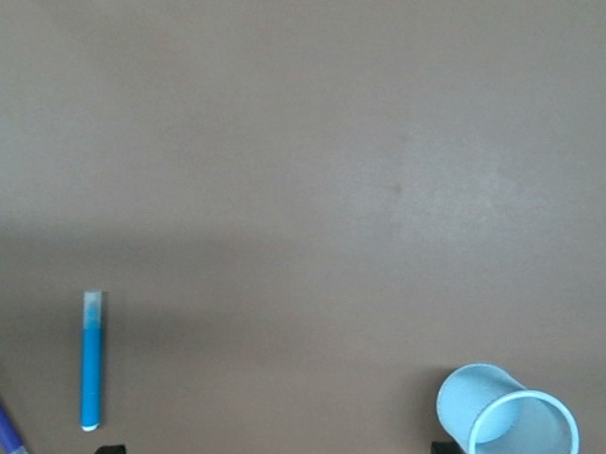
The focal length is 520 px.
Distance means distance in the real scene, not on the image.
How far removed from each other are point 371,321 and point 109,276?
249 millimetres

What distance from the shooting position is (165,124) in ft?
1.57

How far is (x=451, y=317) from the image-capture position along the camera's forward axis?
1.587ft

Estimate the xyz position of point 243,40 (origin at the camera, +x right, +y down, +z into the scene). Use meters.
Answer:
(-0.053, -0.168, 0.477)

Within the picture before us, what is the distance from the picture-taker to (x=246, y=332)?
0.48 m

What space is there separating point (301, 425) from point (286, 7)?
39.0 cm

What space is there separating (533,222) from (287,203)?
0.764 feet

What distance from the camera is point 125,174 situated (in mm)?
479

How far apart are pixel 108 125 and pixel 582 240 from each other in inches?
17.97

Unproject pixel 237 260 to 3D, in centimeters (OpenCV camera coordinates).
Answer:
(-6.1, 3.2, 48.1)

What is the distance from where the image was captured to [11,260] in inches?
18.87

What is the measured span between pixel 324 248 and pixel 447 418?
0.19 meters

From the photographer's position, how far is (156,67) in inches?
18.79

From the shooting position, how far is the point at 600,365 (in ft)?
1.59

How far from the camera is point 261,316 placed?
1.582 feet

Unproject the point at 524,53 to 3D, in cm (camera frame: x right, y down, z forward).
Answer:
(20.4, -15.9, 47.9)

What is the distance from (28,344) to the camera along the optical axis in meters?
0.48

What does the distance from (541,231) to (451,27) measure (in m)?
0.21
